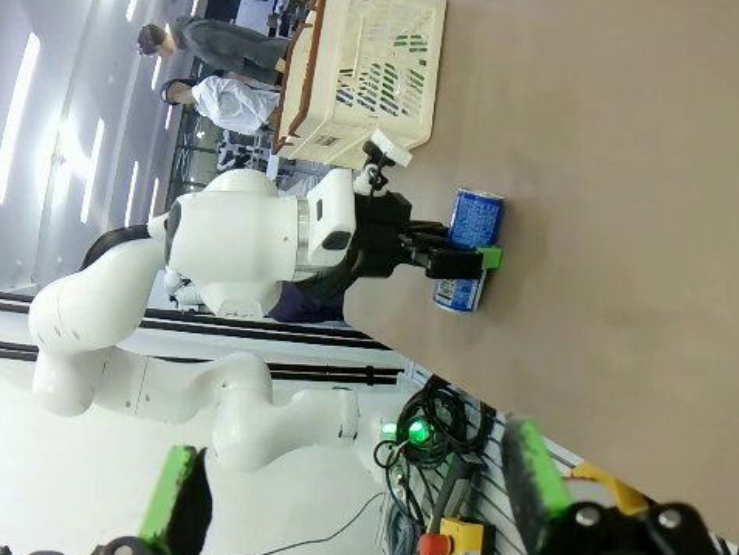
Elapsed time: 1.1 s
- Find the real distance, not the image one, between the point at (524, 295) and the point at (48, 250). Round it.
- Approximately 3.4 m
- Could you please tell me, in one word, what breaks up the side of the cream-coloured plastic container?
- Holes
- Calculate the distance from the point at (93, 65) to the point at (17, 87). Round it.
- Approximately 1.0 m
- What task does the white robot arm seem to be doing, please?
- Grasping a can
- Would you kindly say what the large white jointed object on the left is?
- It is a robot arm.
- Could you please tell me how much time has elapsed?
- The elapsed time is 1.1 s.
- I want to know how far the Shopping basket @ (375, 55) is from the point at (239, 408). Round it.
- Approximately 0.6 m
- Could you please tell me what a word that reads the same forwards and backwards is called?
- It is called a palindrome.
